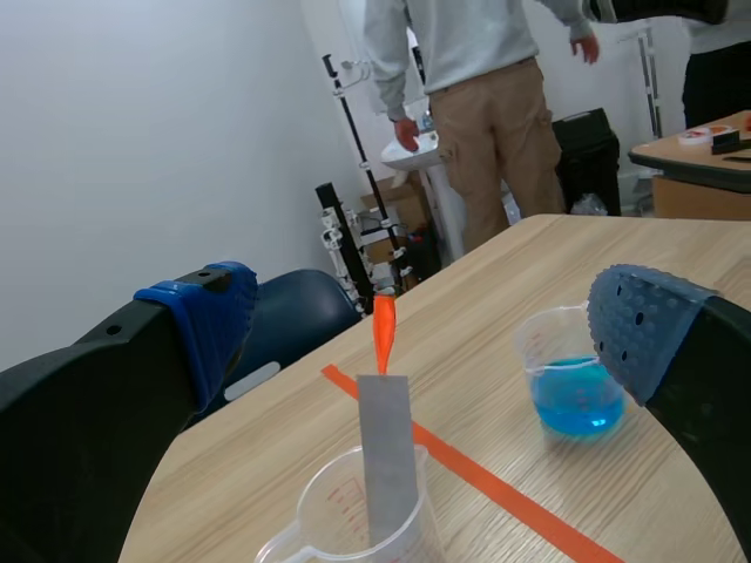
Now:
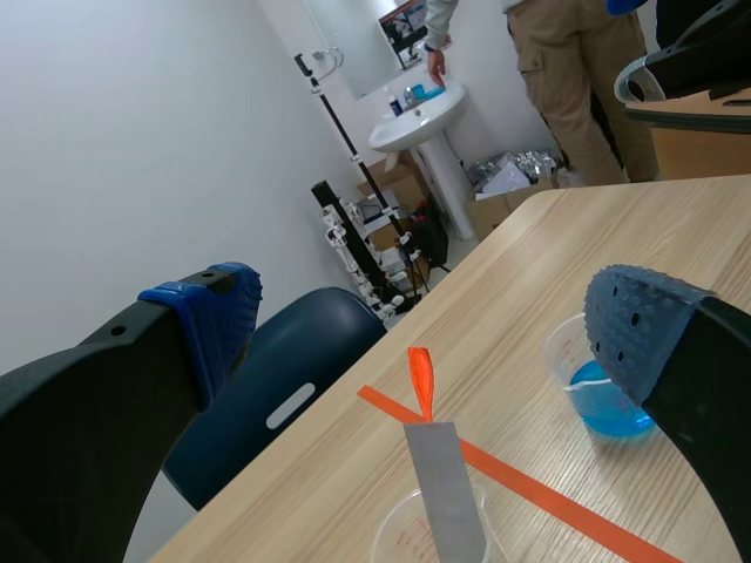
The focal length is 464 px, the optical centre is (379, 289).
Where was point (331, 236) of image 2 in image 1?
[326, 237]
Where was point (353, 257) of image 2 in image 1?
[345, 262]
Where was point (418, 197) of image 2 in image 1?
[419, 219]
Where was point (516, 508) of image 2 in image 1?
[457, 490]
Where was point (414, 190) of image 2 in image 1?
[417, 211]
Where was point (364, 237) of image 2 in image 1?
[359, 246]
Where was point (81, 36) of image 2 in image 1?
out of view
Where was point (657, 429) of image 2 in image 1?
[614, 431]
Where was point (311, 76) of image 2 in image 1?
[335, 78]
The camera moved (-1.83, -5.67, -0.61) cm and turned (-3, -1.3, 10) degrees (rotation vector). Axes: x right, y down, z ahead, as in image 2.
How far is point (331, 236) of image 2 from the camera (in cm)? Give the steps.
Match in image 1: (326, 237)
Lens distortion: small
Corrected for the turn = (326, 237) rotated by (3, 1.3, -10) degrees = (326, 222)
Disparity in y = 222 - 236 = -14 px
Pixels from centre = 222 - 289 = -67 px
Depth = (focal length * move down - pixels from centre * move ahead) / disparity = (464 * (-5.67) - (-67) * (-0.61)) / (-14) = (-2630.88 - 40.87) / (-14) = -2671.75 / (-14) = 190.8 cm
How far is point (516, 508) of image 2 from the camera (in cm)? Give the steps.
Match in image 1: (457, 490)
Lens distortion: small
Corrected for the turn = (457, 490) rotated by (3, 1.3, -10) degrees = (497, 446)
Disparity in y = 446 - 508 = -62 px
Pixels from centre = 446 - 289 = 157 px
Depth = (focal length * move down - pixels from centre * move ahead) / disparity = (464 * (-5.67) - 157 * (-0.61)) / (-62) = (-2630.88 - (-95.77)) / (-62) = -2535.11 / (-62) = 40.9 cm
